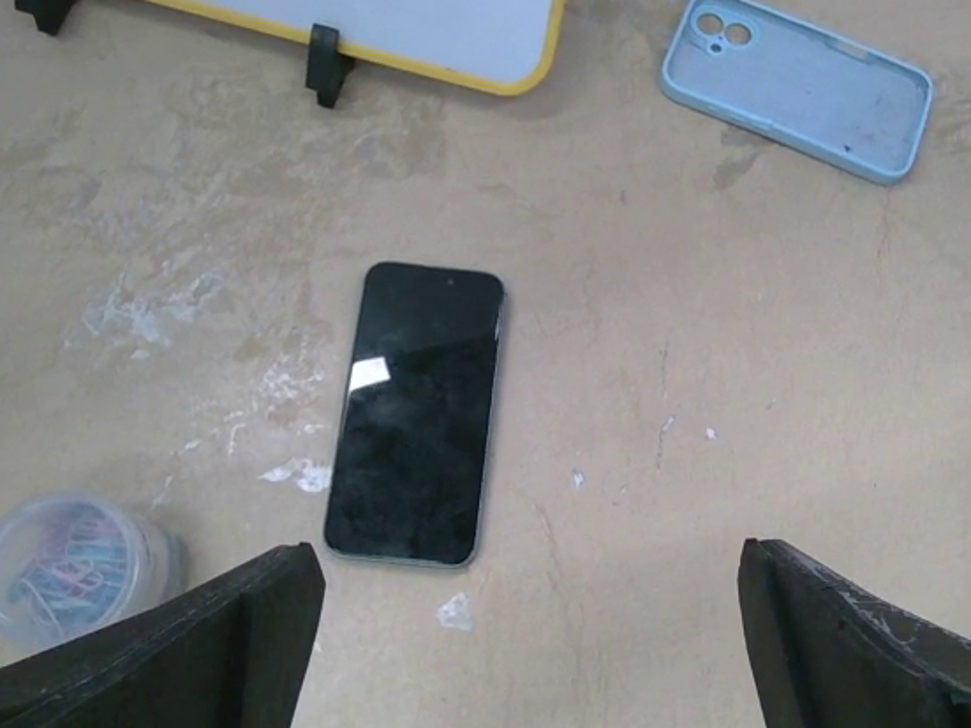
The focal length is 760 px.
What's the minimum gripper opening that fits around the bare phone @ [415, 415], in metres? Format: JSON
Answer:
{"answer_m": 0.070}
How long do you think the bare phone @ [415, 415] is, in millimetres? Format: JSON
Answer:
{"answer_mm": 144}
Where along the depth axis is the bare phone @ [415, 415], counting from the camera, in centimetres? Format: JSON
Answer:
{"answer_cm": 35.9}
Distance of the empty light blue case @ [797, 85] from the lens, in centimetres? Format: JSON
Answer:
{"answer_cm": 43.3}
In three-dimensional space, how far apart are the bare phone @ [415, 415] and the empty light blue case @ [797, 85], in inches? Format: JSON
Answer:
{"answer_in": 11.4}
